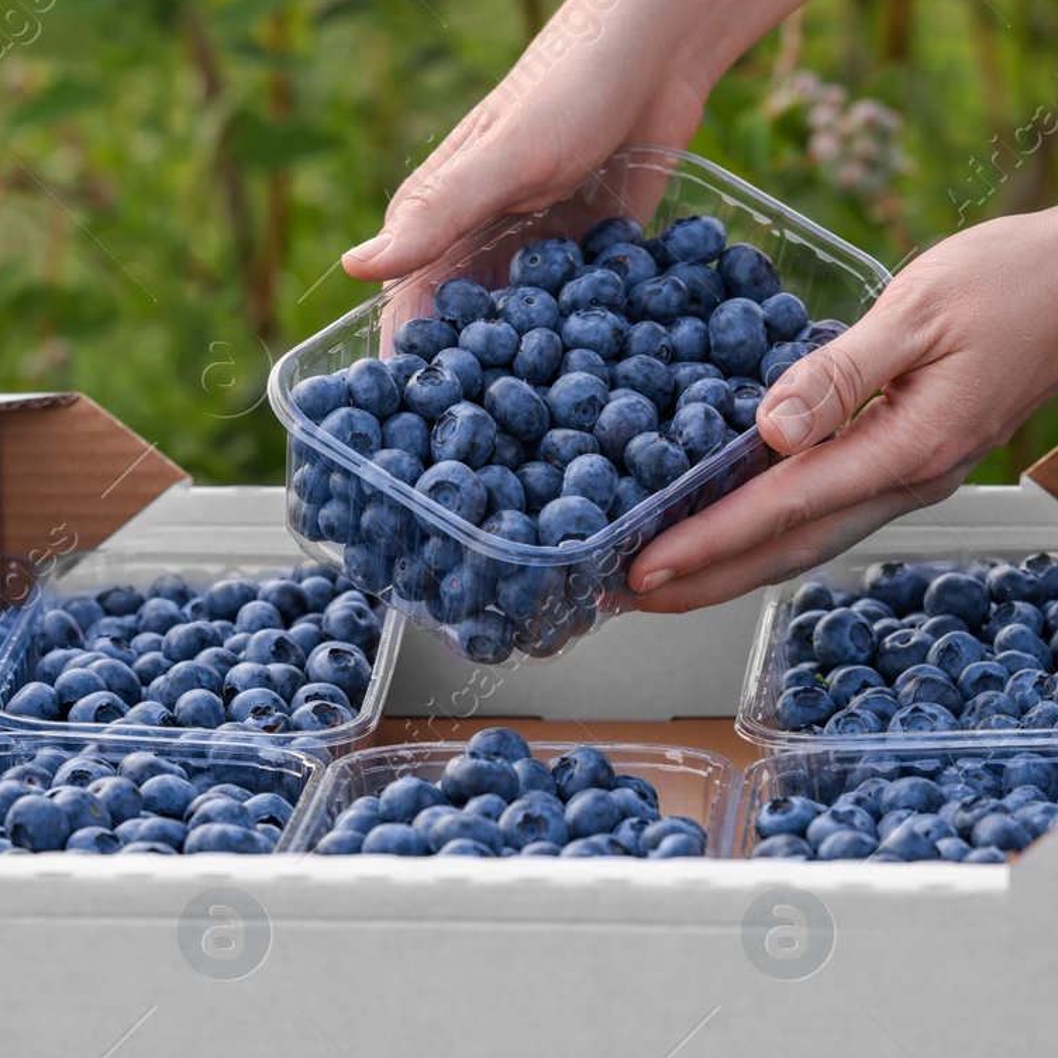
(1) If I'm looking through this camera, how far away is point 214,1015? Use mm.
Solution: 750 millimetres.
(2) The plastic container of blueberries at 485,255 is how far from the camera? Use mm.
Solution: 962 millimetres.
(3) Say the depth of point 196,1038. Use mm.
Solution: 752 millimetres.
